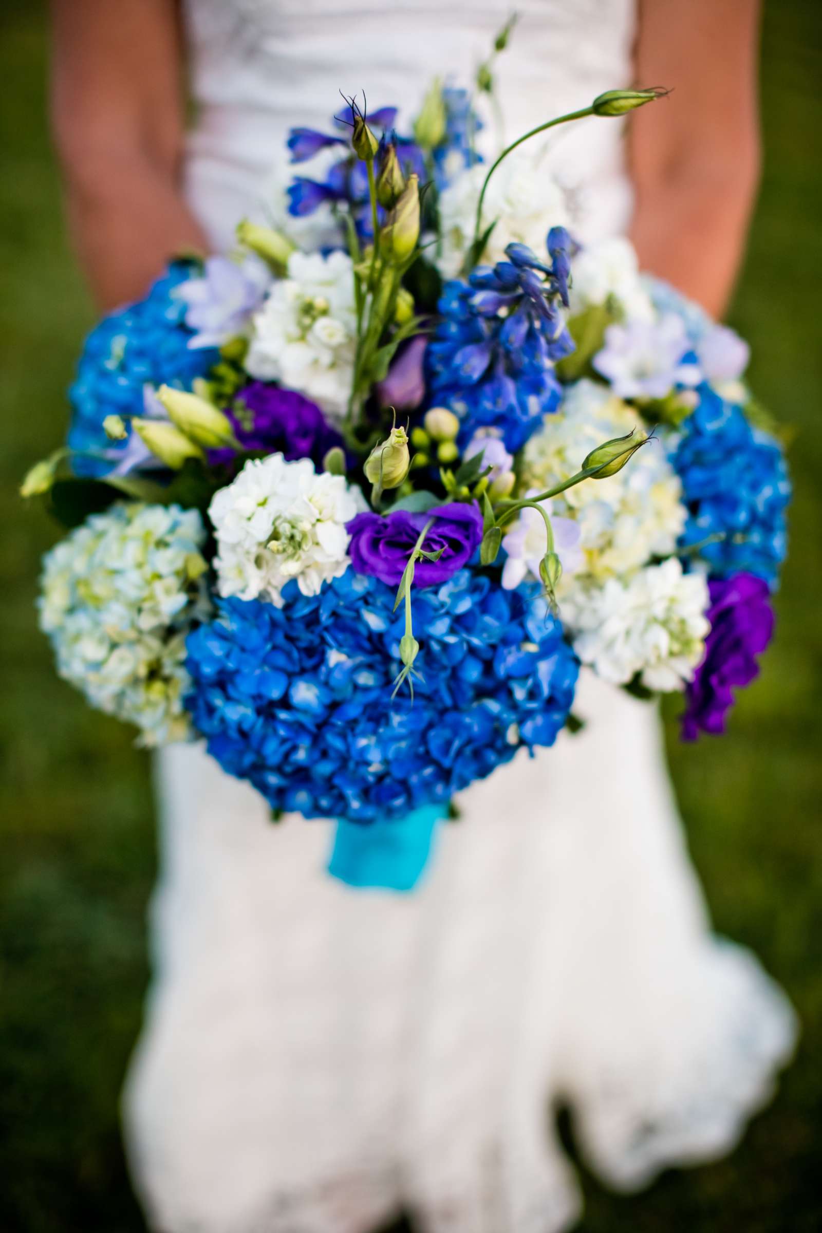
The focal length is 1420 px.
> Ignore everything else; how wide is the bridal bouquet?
The width of the bridal bouquet is 30.6 centimeters.
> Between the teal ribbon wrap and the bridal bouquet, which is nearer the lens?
For the bridal bouquet versus the teal ribbon wrap, closer to the camera is the bridal bouquet.
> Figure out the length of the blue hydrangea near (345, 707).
The longest side of the blue hydrangea near (345, 707) is approximately 15.4 centimeters.
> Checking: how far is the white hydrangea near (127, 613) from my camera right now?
The white hydrangea near (127, 613) appears at a camera distance of 59.2 centimeters.
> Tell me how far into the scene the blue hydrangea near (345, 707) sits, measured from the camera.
Looking through the camera, the blue hydrangea near (345, 707) is about 55.6 centimeters away.
